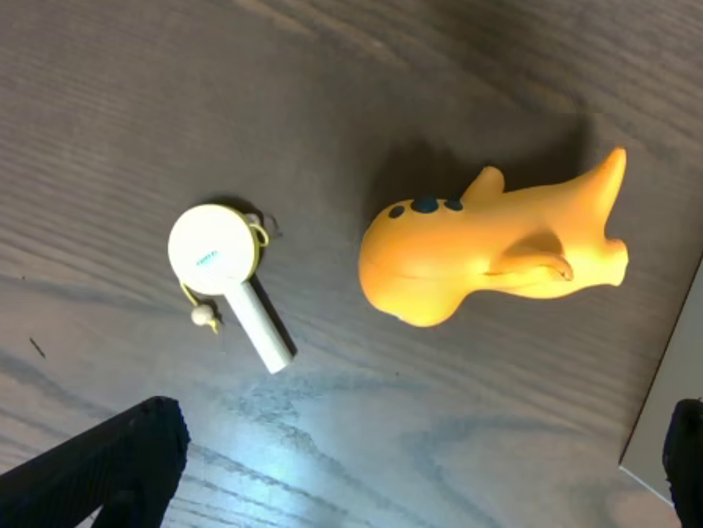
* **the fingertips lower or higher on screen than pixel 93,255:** lower
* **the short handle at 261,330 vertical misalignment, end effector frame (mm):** down by 97
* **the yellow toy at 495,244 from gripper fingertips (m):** 0.159
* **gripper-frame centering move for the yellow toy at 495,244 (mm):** right by 37, down by 36
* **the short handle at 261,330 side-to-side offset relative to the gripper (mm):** left by 88
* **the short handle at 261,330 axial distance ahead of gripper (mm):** 165
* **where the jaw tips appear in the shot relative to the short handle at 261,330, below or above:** below
